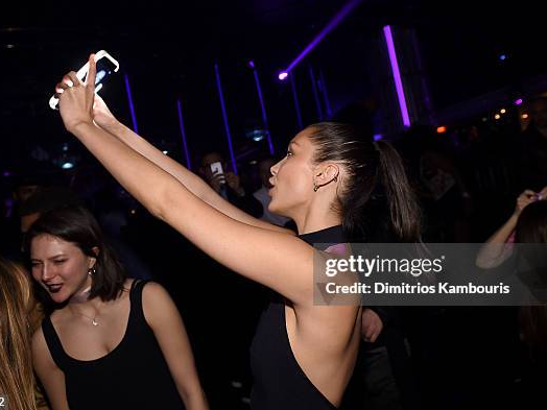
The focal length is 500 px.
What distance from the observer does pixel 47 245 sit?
1.88 meters

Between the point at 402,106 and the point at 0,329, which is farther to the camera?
the point at 402,106

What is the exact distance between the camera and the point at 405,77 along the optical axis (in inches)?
267

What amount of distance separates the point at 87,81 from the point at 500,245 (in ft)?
6.59

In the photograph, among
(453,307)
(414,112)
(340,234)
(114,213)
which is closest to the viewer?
(340,234)

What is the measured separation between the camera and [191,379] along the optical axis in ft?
5.84

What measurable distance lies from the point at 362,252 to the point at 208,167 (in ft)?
7.16

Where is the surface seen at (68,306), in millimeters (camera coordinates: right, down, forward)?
(-792, 391, 1906)

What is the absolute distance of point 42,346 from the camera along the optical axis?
69.6 inches

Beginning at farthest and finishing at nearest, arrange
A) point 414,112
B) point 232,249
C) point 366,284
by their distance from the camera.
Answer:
point 414,112 > point 366,284 > point 232,249

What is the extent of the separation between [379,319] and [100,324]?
3.71 ft

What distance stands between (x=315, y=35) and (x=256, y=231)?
6781 millimetres

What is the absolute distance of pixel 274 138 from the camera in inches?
307

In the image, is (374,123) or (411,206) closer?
(411,206)

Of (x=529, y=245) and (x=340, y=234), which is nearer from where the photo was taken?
(x=340, y=234)

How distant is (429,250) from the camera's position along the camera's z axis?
240cm

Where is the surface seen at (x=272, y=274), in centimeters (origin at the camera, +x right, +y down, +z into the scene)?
(0, 16, 114)

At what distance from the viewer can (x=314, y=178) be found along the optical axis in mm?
1447

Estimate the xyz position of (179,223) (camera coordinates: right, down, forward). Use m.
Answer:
(-0.21, 0.04, 1.10)

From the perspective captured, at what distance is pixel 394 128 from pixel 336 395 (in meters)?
5.97

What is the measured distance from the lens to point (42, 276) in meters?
1.86

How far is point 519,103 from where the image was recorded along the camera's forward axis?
440cm

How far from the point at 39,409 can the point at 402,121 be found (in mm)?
5844
